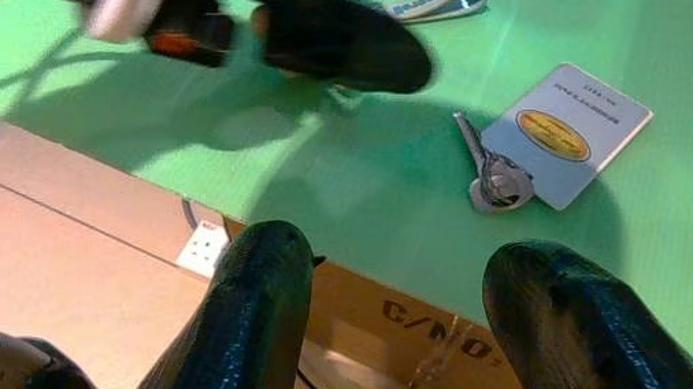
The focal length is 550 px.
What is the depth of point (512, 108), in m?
0.26
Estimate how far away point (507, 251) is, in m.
0.10
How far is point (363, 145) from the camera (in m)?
0.25
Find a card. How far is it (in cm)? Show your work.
Location: (569, 126)
Edge pixels: (529, 92), (606, 165)
Size in pixels = √((606 − 529)² + (165 − 92)²) = 106 px
Real size ≈ 5.0 cm
Depth = focal length × real size ÷ size in pixels = 550 × 5.0 ÷ 106 = 25.9 cm
